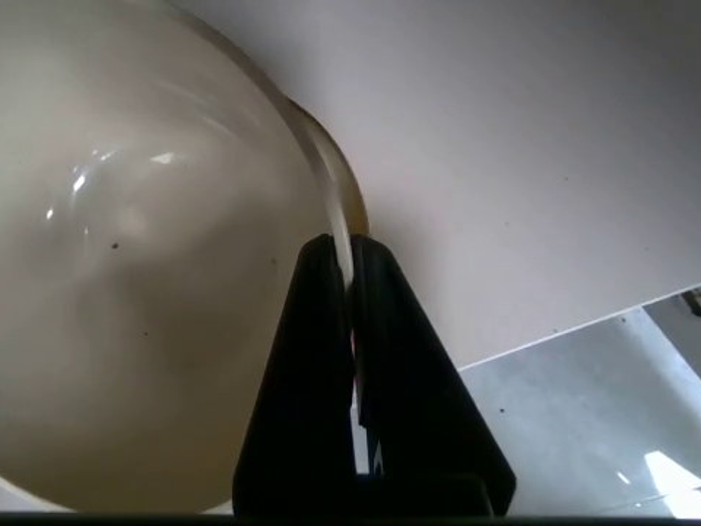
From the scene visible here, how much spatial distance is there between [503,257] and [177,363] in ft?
0.438

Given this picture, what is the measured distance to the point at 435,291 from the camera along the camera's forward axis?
0.630 feet

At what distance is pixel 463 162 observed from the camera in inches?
7.57

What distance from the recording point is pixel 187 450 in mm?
168

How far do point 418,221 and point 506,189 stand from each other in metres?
0.035

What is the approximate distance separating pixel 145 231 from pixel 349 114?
99mm

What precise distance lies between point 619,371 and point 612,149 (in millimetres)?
409

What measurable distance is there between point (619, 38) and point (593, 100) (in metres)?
0.023

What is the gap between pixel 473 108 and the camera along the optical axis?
0.631ft

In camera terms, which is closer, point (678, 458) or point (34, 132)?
point (34, 132)

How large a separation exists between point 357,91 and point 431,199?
0.058 metres

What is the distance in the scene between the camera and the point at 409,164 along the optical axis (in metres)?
0.198

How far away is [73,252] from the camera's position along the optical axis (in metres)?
0.185

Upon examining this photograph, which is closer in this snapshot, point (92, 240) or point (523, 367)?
point (92, 240)

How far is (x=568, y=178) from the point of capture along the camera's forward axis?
0.181m

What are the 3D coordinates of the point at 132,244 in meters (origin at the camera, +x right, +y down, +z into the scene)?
(-0.089, -0.007, 0.188)

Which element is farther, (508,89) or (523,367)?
(523,367)

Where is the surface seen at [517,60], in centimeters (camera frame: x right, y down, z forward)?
(6.4, -7.7, 18.9)

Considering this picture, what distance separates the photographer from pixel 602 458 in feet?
1.685

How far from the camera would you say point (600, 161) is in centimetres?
17.9

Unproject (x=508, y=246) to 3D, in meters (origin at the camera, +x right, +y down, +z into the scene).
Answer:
(0.059, -0.006, 0.186)
